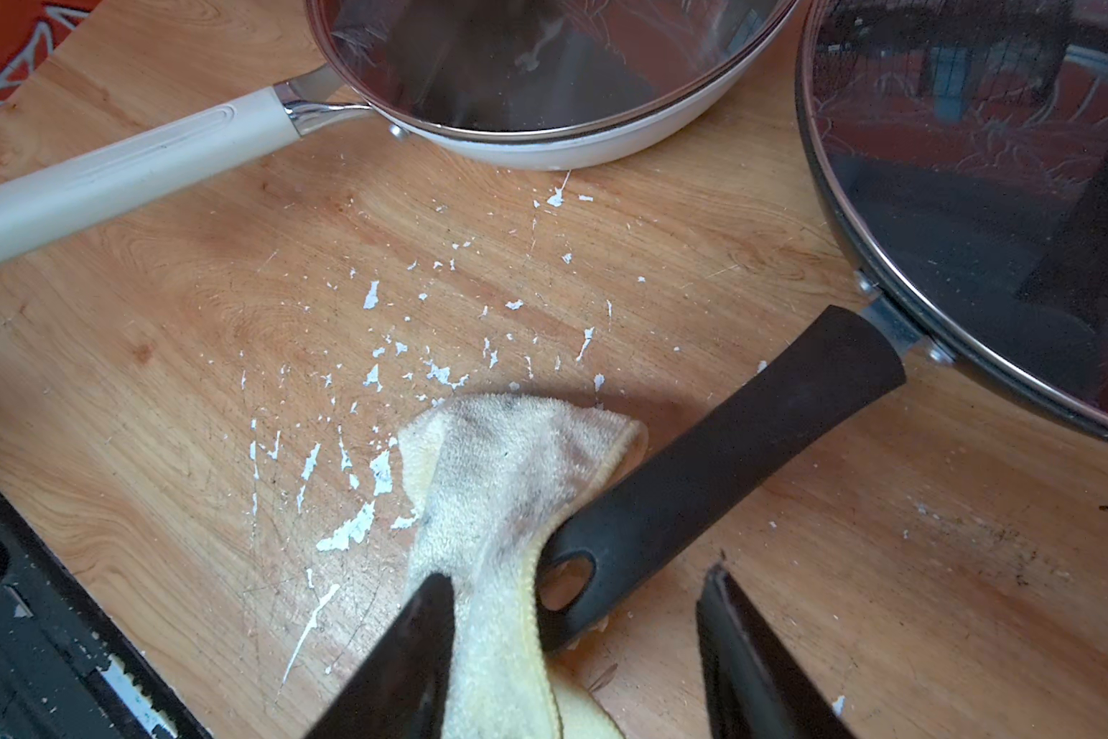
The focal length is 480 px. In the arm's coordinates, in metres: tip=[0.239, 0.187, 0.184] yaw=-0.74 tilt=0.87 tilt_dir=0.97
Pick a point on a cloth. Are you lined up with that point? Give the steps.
Cloth: pixel (504, 460)
Where the gripper would land, going straight down: (612, 574)
Gap right in the picture ≈ -0.060 m
Gap up in the picture ≈ 0.043 m
Picture right, in the arm's axes = (cos(yaw), sin(yaw)) = (cos(-0.74), sin(-0.74)) = (0.738, -0.674)
Picture up, in the arm's axes = (-sin(yaw), cos(yaw)) = (0.674, 0.738)
Move = gap right * picture right + gap up * picture up = -0.060 * (0.738, -0.674) + 0.043 * (0.674, 0.738) = (-0.015, 0.072) m
New position = tip + move = (0.239, 0.187) + (-0.015, 0.072) = (0.224, 0.259) m
Distance to move = sqrt((-0.015)^2 + 0.072^2) = 0.074 m
Lined up (within 0.02 m)? 0.074 >= 0.02, so no
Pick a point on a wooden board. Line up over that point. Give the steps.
Wooden board: pixel (1026, 592)
Where the gripper would land, going straight down: (612, 574)
Gap right in the picture ≈ 0.179 m
Gap up in the picture ≈ -0.010 m
Picture right, in the arm's axes = (cos(yaw), sin(yaw)) = (cos(-0.74), sin(-0.74)) = (0.738, -0.674)
Picture up, in the arm's axes = (-sin(yaw), cos(yaw)) = (0.674, 0.738)
Move = gap right * picture right + gap up * picture up = 0.179 * (0.738, -0.674) + (-0.010) * (0.674, 0.738) = (0.125, -0.128) m
New position = tip + move = (0.239, 0.187) + (0.125, -0.128) = (0.364, 0.059) m
Distance to move = sqrt(0.125^2 + (-0.128)^2) = 0.179 m
Lined up before the move (within 0.02 m)? 0.179 >= 0.02, so no
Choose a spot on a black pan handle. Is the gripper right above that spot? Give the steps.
Black pan handle: pixel (839, 367)
Where the gripper would land, going straight down: (612, 574)
Gap right in the picture ≈ 0.083 m
Gap up in the picture ≈ 0.065 m
Picture right, in the arm's axes = (cos(yaw), sin(yaw)) = (cos(-0.74), sin(-0.74)) = (0.738, -0.674)
Picture up, in the arm's axes = (-sin(yaw), cos(yaw)) = (0.674, 0.738)
Move = gap right * picture right + gap up * picture up = 0.083 * (0.738, -0.674) + 0.065 * (0.674, 0.738) = (0.105, -0.008) m
New position = tip + move = (0.239, 0.187) + (0.105, -0.008) = (0.344, 0.179) m
Distance to move = sqrt(0.105^2 + (-0.008)^2) = 0.105 m
Lined up (within 0.02 m)? 0.105 >= 0.02, so no
